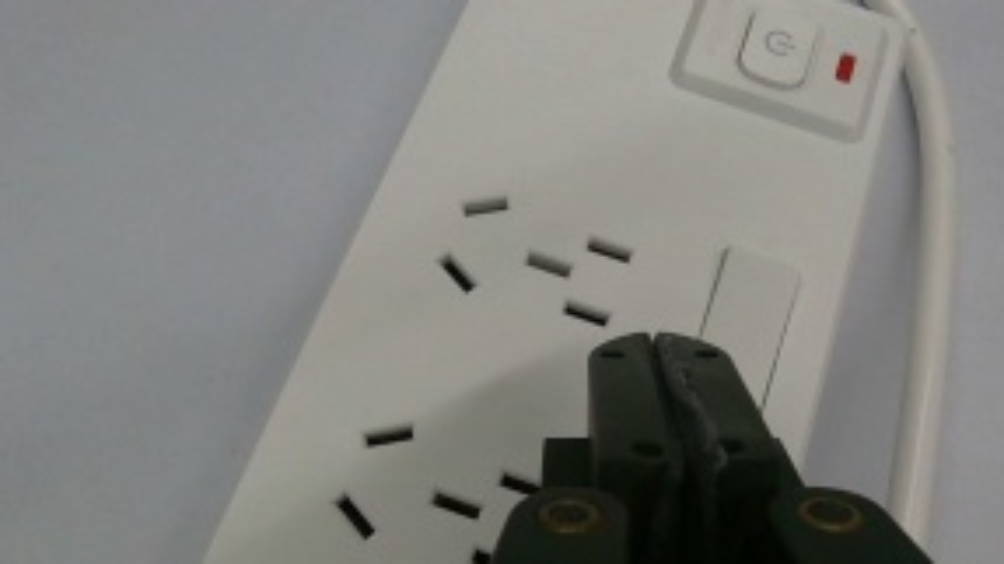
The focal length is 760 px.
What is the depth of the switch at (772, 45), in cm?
14.7
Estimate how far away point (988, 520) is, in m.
0.150
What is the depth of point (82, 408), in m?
0.146
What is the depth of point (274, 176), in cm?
16.1
